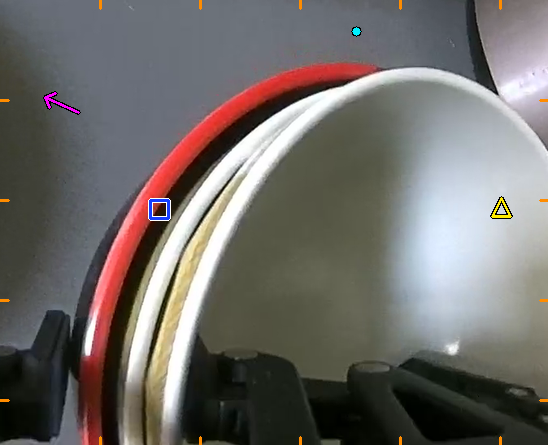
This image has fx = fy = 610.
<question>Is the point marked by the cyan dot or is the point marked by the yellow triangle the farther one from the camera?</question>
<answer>the point marked by the cyan dot</answer>
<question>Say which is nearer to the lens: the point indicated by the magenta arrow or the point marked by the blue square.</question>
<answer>the point marked by the blue square</answer>
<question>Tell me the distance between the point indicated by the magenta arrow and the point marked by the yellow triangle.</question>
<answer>20.6 cm</answer>
